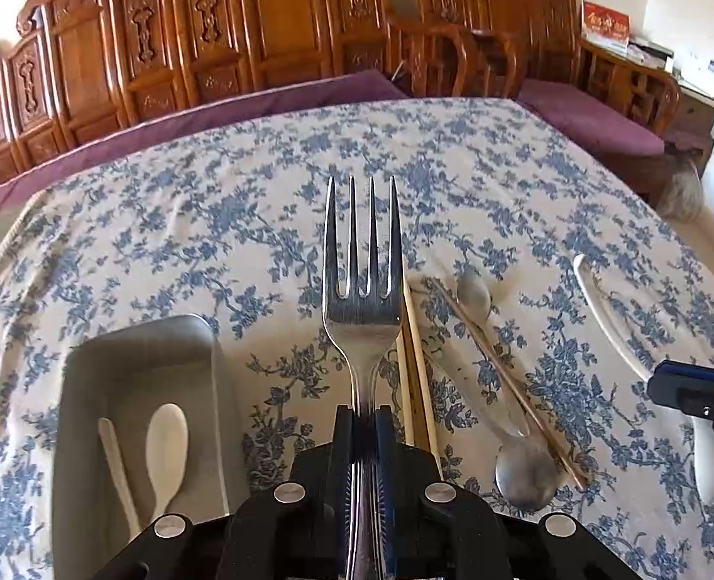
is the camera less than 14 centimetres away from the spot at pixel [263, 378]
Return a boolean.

false

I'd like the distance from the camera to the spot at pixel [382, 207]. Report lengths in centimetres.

around 41 centimetres

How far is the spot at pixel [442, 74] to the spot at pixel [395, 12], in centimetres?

around 52 centimetres

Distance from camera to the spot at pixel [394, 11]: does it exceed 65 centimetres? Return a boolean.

true

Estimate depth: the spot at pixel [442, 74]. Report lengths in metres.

around 0.83 metres

